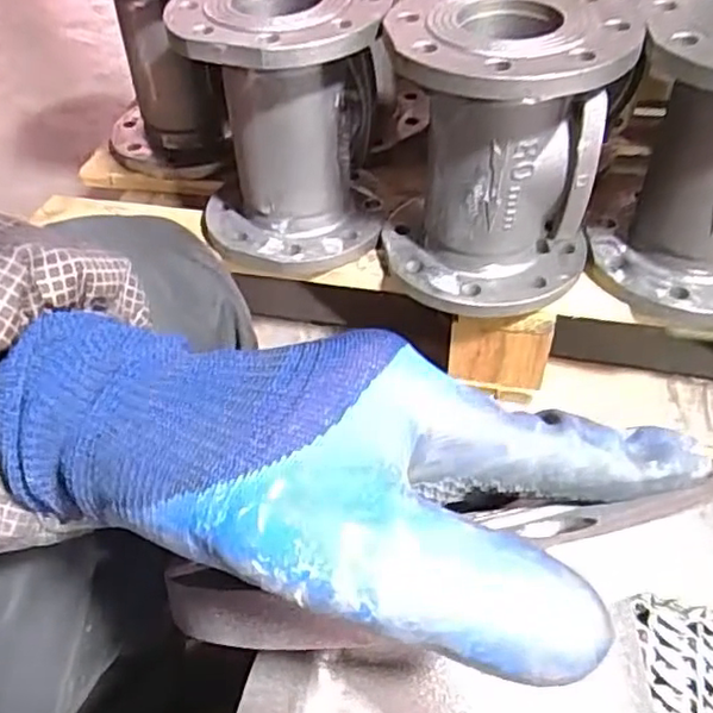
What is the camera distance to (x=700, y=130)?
0.607 m

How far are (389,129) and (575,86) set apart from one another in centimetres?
37.4

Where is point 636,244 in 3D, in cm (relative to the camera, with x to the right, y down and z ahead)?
(25.7, -10.2, 69.5)

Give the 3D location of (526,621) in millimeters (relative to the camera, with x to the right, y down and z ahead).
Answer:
(34, 54, 145)

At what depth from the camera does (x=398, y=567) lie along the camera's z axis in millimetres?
144

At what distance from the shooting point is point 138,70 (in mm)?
805

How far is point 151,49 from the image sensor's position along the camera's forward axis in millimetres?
782

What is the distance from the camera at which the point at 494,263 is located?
2.239ft

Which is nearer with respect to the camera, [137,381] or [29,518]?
[137,381]

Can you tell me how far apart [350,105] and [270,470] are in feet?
2.036

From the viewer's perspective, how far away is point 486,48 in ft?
1.823

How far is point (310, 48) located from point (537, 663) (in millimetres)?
531

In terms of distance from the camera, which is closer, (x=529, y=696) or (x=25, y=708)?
(x=529, y=696)

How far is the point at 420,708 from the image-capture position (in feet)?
0.674

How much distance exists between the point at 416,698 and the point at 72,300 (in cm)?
15.1

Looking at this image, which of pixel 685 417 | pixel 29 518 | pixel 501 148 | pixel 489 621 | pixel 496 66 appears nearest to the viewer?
pixel 489 621

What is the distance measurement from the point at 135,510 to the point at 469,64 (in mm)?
460

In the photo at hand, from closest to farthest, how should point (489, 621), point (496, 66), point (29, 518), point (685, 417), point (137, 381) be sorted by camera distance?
point (489, 621)
point (137, 381)
point (29, 518)
point (496, 66)
point (685, 417)

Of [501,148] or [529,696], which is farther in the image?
[501,148]

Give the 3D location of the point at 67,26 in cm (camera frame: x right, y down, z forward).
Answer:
(-60.0, -67.9, 151.2)

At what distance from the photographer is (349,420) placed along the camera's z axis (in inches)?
6.52

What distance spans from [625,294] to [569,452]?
1.765 feet

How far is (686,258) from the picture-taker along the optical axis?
0.659m
